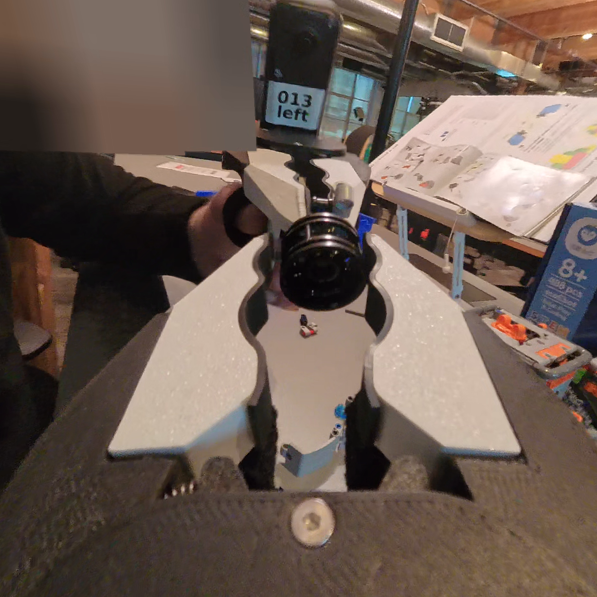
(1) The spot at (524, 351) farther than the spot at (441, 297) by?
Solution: 0.183 m
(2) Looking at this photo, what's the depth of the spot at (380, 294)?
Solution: 0.100 m
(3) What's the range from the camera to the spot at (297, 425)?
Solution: 0.333 m
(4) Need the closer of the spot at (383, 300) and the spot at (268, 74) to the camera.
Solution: The spot at (383, 300)
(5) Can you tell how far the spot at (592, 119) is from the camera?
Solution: 0.492 m
